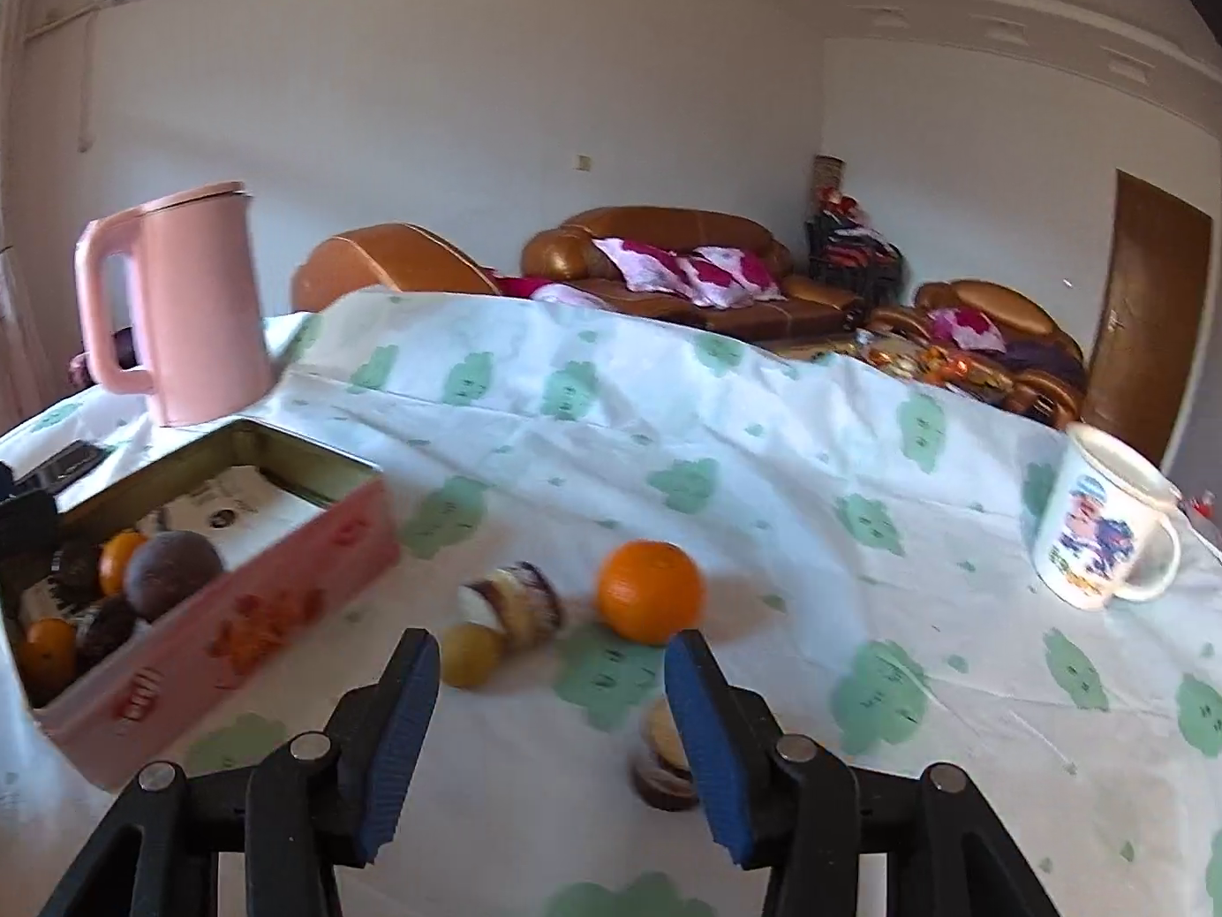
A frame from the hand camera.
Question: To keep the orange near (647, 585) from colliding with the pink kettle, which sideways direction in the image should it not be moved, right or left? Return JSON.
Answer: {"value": "left"}

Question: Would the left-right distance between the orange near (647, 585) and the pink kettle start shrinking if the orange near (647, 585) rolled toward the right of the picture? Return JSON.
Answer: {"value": "no"}

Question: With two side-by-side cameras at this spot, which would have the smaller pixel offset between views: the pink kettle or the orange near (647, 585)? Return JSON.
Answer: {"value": "the pink kettle"}

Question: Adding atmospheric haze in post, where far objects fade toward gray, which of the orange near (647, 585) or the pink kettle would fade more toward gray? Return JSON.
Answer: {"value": "the pink kettle"}

